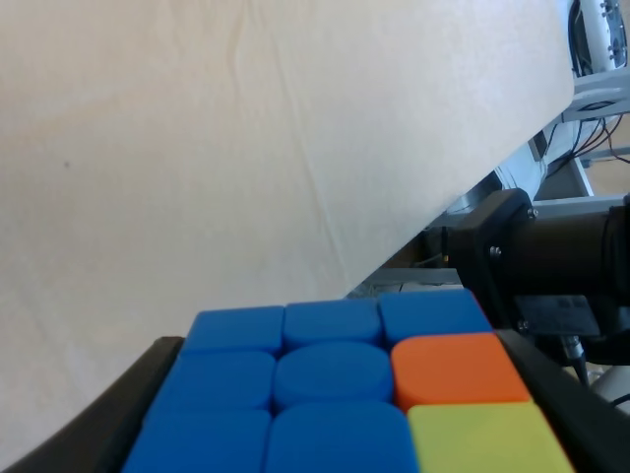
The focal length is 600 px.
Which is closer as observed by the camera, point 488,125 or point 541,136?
point 488,125

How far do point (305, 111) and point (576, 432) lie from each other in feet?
1.288

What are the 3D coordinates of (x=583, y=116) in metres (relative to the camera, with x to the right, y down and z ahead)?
(0.441, -0.201, 1.007)

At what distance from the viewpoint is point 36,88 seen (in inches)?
12.59

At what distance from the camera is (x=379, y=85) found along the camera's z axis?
1.651ft

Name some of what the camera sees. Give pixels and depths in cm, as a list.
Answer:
- cube (335, 385): 8.6 cm
- bare table (247, 148): 40.9 cm

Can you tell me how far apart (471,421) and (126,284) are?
0.295 metres

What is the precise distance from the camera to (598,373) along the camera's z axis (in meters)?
0.538

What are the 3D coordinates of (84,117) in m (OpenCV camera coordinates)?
(-0.129, -0.066, 0.336)

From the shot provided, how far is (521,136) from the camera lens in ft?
2.149

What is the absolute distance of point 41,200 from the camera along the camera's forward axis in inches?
12.54

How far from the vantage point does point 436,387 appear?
3.35 inches

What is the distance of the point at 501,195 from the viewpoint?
50.6 cm

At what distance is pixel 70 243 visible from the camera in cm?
32.7

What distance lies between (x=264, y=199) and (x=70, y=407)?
177 millimetres

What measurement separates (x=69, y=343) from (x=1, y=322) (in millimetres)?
36

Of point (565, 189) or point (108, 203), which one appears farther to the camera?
point (565, 189)

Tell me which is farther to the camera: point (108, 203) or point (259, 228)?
point (259, 228)
